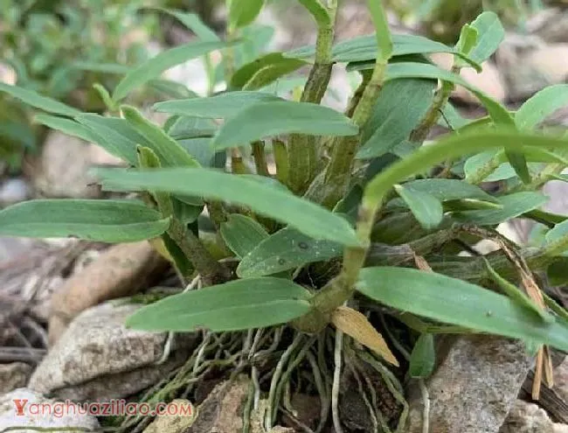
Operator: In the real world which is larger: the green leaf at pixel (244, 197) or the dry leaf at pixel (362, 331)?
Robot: The green leaf.
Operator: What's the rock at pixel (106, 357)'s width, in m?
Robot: 0.034 m.
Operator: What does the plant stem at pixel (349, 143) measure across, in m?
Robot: 0.008 m.
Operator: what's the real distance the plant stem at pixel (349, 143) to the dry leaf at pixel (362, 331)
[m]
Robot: 0.059 m.
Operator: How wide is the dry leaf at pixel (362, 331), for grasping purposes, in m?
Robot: 0.007 m.
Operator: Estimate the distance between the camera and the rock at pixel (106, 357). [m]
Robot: 0.369 m.
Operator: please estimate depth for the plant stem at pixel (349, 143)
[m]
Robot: 0.319 m.
